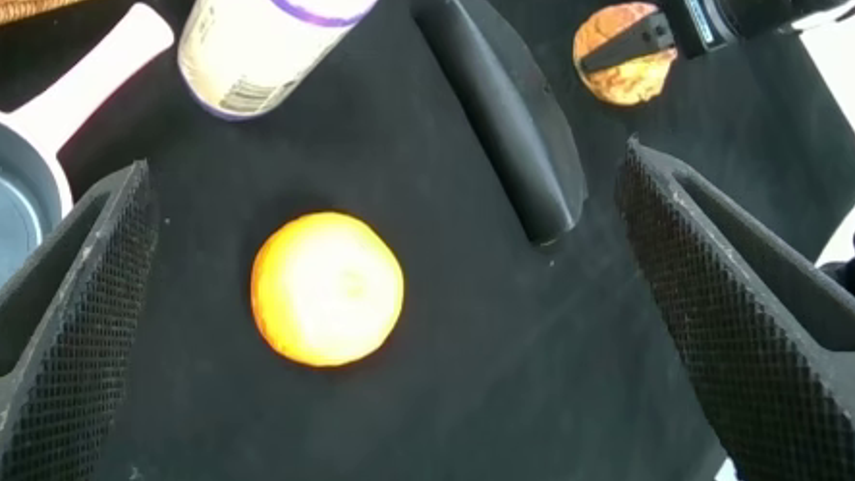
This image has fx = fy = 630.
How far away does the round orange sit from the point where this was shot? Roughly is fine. 285 mm.
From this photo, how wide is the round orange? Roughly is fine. 74 mm.
